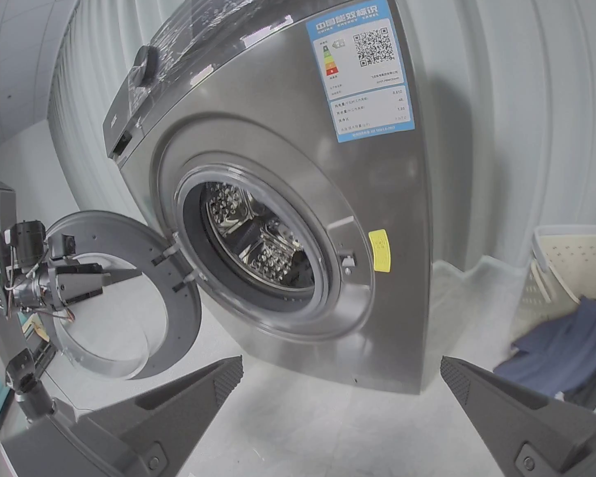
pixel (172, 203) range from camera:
39 centimeters
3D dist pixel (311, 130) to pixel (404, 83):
9 centimeters
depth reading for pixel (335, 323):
35 centimeters
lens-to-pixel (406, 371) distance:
34 centimeters
